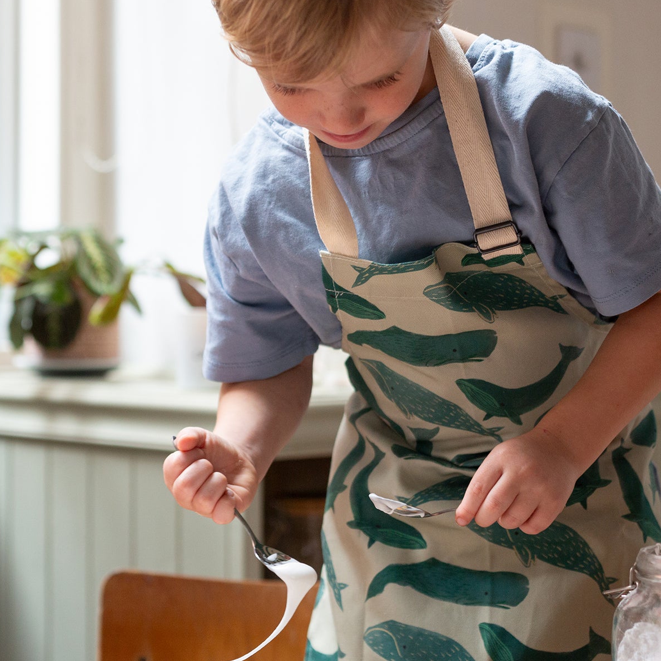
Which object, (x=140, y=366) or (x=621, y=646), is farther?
(x=140, y=366)

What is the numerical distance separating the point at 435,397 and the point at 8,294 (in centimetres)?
145

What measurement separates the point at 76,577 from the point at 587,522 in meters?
1.13

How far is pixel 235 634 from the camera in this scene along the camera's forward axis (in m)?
1.11

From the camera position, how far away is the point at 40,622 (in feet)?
5.82

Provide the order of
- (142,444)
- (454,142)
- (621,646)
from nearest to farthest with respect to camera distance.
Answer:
(621,646) < (454,142) < (142,444)

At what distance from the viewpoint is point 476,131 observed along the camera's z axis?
75cm

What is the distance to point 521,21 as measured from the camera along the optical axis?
1736 mm

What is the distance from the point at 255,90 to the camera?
1729 millimetres

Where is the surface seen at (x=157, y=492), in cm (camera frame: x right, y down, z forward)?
(-27, 25, 159)

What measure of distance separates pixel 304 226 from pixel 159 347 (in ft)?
4.08

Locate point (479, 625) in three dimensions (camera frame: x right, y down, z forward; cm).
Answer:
(12, 24, 81)

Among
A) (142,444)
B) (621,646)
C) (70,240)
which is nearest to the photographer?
(621,646)

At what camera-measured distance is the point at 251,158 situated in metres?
0.88

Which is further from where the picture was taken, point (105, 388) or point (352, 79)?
point (105, 388)

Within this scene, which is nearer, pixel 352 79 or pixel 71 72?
pixel 352 79

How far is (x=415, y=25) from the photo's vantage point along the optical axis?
0.63 m

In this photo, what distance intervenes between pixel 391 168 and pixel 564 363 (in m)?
0.22

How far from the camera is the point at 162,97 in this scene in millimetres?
2025

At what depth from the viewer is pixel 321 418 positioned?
4.80 ft

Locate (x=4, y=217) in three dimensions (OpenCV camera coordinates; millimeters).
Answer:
(-695, -241, 2168)

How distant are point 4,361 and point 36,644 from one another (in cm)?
61

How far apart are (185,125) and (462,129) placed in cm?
130
